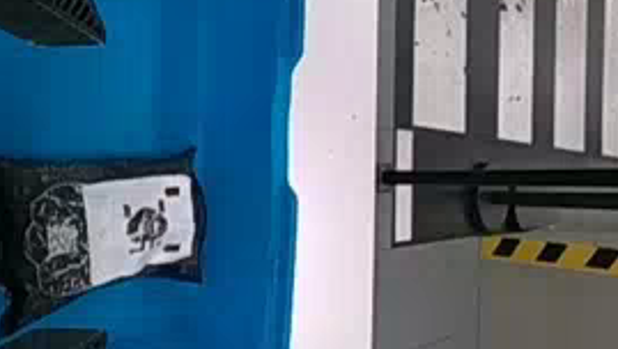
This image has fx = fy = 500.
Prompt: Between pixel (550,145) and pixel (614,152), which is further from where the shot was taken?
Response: Pixel (614,152) is farther.

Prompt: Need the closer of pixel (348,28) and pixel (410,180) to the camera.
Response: Pixel (348,28) sits closer.

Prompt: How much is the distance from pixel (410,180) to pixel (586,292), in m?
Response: ~0.91 metres

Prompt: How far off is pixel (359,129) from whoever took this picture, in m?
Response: Pixel (359,129) sits about 0.48 metres away.

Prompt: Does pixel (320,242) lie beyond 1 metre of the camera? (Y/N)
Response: N.

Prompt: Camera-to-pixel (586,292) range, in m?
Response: About 1.95 metres.

